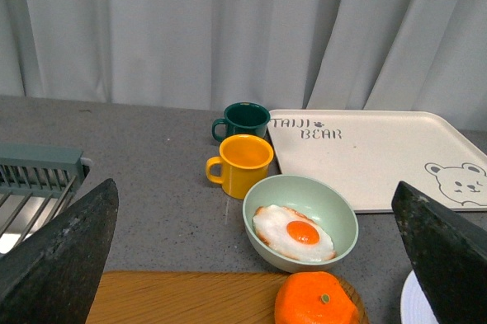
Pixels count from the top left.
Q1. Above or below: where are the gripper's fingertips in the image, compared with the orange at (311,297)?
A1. Above.

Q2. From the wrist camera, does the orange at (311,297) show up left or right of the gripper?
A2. Right.

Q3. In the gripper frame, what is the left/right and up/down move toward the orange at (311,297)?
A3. 0.069 m to the right; 0.205 m down.

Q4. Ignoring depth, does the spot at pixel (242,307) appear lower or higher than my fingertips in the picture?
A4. Lower.

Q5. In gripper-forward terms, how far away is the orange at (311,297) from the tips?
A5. 0.098 m.

